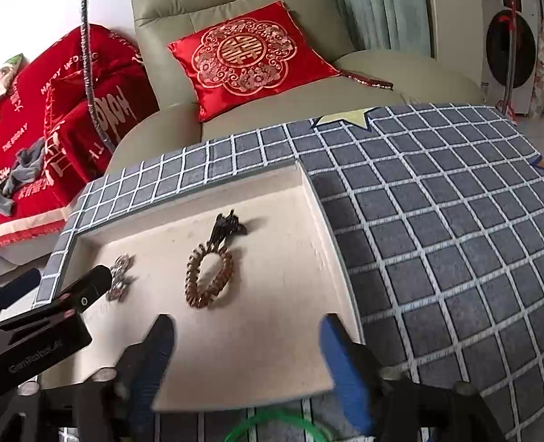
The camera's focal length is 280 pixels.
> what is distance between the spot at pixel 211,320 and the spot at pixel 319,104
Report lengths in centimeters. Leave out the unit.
54.1
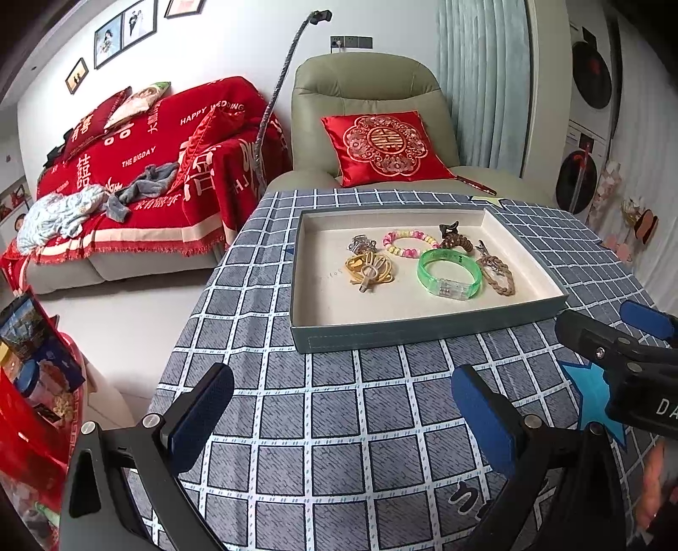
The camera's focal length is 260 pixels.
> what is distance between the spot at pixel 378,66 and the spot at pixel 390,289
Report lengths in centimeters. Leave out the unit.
119.8
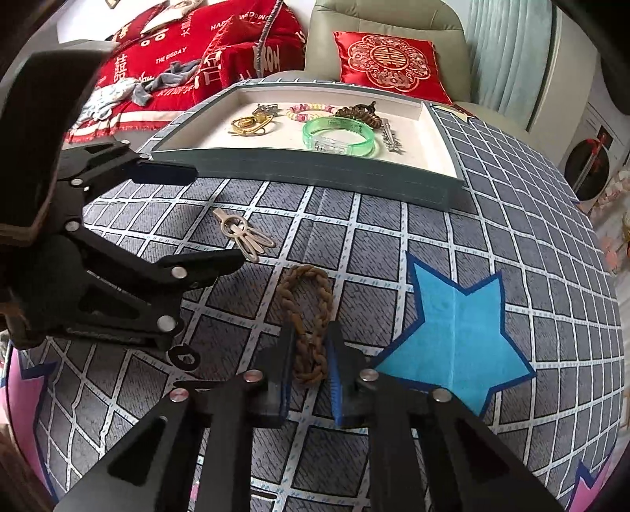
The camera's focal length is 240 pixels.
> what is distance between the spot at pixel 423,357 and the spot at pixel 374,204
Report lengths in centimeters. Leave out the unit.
11.9
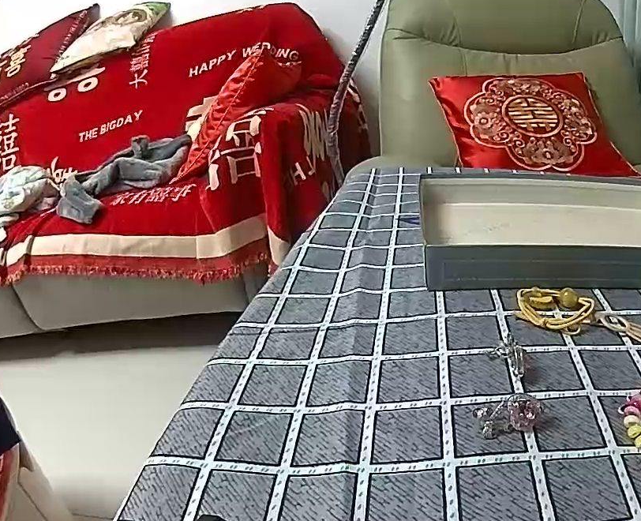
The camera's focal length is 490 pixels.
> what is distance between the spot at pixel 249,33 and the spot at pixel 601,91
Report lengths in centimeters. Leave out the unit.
114.8
